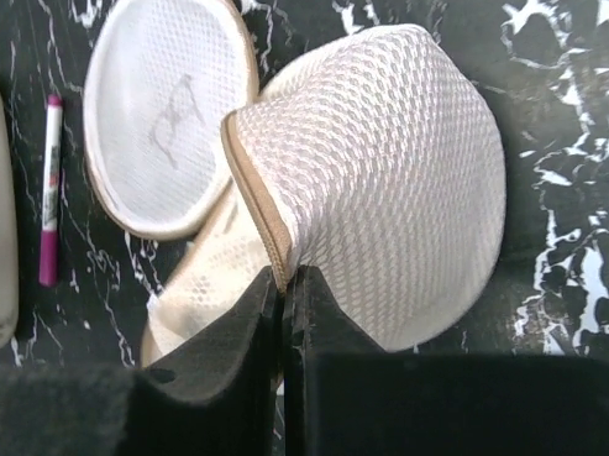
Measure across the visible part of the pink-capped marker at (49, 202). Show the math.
Real size ≈ 14.2 cm
Edges: (47, 286), (53, 95)
Size in the image = √((53 - 47)² + (286 - 95)²) = 191 px
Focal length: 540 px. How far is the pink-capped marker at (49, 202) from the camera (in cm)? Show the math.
Depth = focal length × real size / size in the image = 540 × 14.2 / 191 = 40.1 cm
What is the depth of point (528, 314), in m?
0.251
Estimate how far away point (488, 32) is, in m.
0.250
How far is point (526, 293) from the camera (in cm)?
25.0
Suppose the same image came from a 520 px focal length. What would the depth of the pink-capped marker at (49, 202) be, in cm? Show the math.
Depth = focal length × real size / size in the image = 520 × 14.2 / 191 = 38.7 cm
